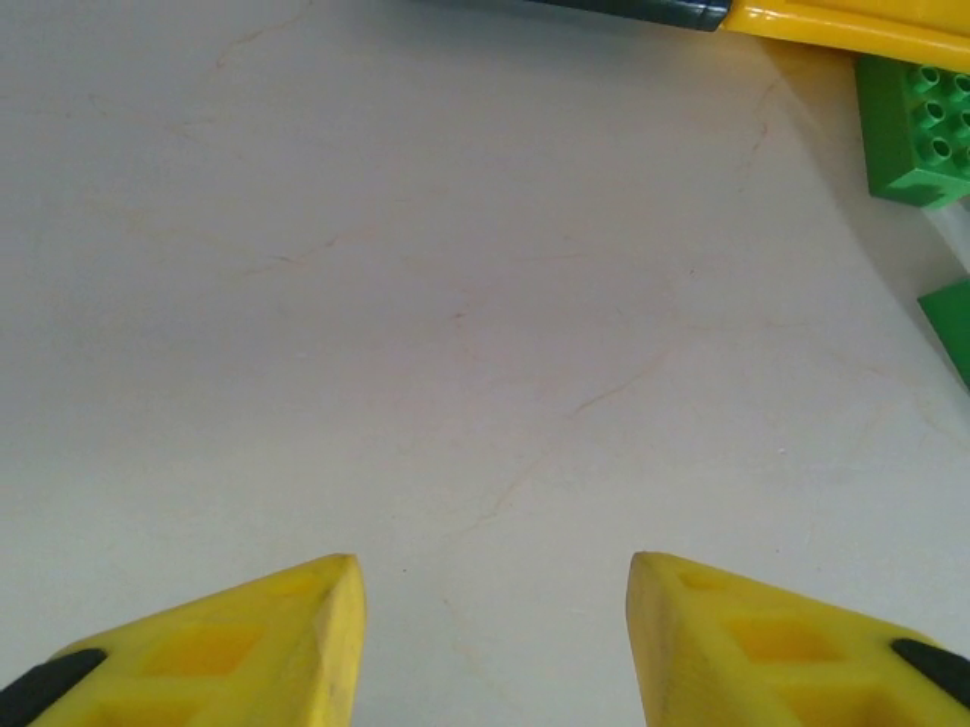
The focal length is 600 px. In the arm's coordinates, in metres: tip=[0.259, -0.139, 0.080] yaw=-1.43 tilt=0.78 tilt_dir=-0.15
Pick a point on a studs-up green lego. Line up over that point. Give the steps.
Studs-up green lego: at (914, 106)
Spot straight below the gripper: (426, 567)
Offset right in the picture ≈ 0.177 m
Offset up in the picture ≈ 0.161 m
Picture right, in the arm's axes = (cos(yaw), sin(yaw)) = (cos(-1.43), sin(-1.43)) = (0.140, -0.990)
Picture up, in the arm's axes = (-sin(yaw), cos(yaw)) = (0.990, 0.140)
Move = offset right × picture right + offset up × picture up = 0.177 × (0.140, -0.990) + 0.161 × (0.990, 0.140) = (0.184, -0.153) m
New position = tip + move = (0.259, -0.139) + (0.184, -0.153) = (0.443, -0.292) m
Length of the move = √(0.184² + (-0.153)²) = 0.239 m
Lined up before the move (within 0.02 m)? 0.239 ≥ 0.02, so no
